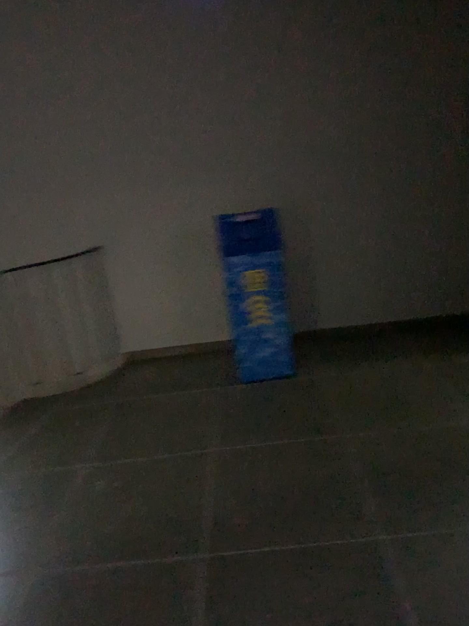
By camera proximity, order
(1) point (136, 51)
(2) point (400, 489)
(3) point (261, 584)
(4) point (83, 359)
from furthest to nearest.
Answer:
(4) point (83, 359)
(1) point (136, 51)
(2) point (400, 489)
(3) point (261, 584)

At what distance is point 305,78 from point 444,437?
2.43 m

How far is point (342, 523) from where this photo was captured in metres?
2.02

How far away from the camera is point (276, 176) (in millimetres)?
3672

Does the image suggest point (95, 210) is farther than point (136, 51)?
Yes

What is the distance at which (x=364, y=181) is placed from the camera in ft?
12.0

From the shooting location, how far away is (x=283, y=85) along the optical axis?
3498mm

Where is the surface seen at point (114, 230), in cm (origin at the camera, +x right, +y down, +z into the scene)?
(-86, -55, 378)

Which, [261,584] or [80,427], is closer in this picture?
[261,584]

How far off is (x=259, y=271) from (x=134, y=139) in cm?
133

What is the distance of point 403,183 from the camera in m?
3.67

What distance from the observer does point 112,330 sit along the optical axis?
4.00m

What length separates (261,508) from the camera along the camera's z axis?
2.16 metres

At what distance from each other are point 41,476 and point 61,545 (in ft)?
1.93

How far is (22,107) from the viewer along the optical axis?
3547mm

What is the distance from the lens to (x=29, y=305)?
3965 millimetres

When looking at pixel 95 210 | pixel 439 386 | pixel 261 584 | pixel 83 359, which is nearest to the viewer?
pixel 261 584

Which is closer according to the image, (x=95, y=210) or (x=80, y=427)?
(x=80, y=427)

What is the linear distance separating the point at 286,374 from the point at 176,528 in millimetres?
1451

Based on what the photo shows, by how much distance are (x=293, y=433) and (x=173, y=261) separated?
5.53 ft

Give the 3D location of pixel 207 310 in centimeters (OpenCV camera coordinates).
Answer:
(-20, 3, 396)

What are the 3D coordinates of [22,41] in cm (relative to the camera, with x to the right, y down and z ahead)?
(-139, -174, 343)

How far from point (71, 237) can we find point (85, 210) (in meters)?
0.23
